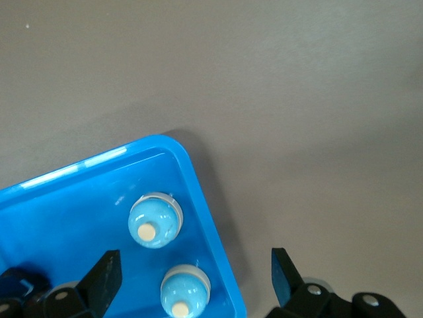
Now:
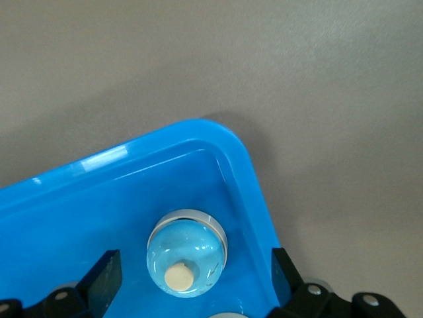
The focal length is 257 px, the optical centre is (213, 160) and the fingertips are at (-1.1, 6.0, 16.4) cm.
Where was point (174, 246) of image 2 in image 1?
[145, 213]
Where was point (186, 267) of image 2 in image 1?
[151, 225]
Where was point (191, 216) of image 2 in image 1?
[157, 196]
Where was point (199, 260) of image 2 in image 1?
[160, 222]
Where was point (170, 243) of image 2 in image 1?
[142, 212]
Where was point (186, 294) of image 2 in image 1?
[154, 246]
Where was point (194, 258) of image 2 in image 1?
[157, 221]
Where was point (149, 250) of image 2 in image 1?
[130, 216]
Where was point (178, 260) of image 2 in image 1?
[146, 222]
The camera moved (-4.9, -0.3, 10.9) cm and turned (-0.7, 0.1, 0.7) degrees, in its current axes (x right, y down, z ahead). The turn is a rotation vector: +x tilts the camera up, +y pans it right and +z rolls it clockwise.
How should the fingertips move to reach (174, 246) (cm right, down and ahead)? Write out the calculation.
Same point in image 1: (145, 213)
Lens distortion: small
Corrected for the turn = (145, 213) rotated by (0.7, -0.1, -0.7) degrees = (145, 211)
Disparity in y = 211 - 246 = -35 px
Pixels from centre = 211 - 160 = 51 px
Depth = (focal length * move down - pixels from centre * move ahead) / disparity = (257 * (-0.3) - 51 * 10.9) / (-35) = (-77.1 - 555.9) / (-35) = -633 / (-35) = 18.1 cm
Right of the camera = (x - centre x) * depth / focal length = (174 - 213) * 18.1 / 257 = -2.7 cm
Down from the camera = (y - centre y) * depth / focal length = (246 - 160) * 18.1 / 257 = 6.1 cm
Offset = (right, down, depth) - fingertips = (-2.7, 6.1, 18.1) - (-1.1, 6.0, 16.4) = (-1.6, 0.1, 1.7) cm
Between the fingers? no
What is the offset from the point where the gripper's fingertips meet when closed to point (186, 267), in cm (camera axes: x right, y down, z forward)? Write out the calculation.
Same point in image 1: (151, 225)
Lens distortion: small
Corrected for the turn = (151, 225) rotated by (0.7, -0.1, -0.7) degrees = (151, 222)
Disparity in y = 222 - 267 = -45 px
Pixels from centre = 222 - 160 = 62 px
Depth = (focal length * move down - pixels from centre * move ahead) / disparity = (257 * (-0.3) - 62 * 10.9) / (-45) = (-77.1 - 675.8) / (-45) = -752.9 / (-45) = 16.7 cm
Right of the camera = (x - centre x) * depth / focal length = (186 - 213) * 16.7 / 257 = -1.8 cm
Down from the camera = (y - centre y) * depth / focal length = (267 - 160) * 16.7 / 257 = 7.0 cm
Offset = (right, down, depth) - fingertips = (-1.8, 7.0, 16.7) - (-1.1, 6.0, 16.4) = (-0.7, 1.0, 0.3) cm
Between the fingers? maybe
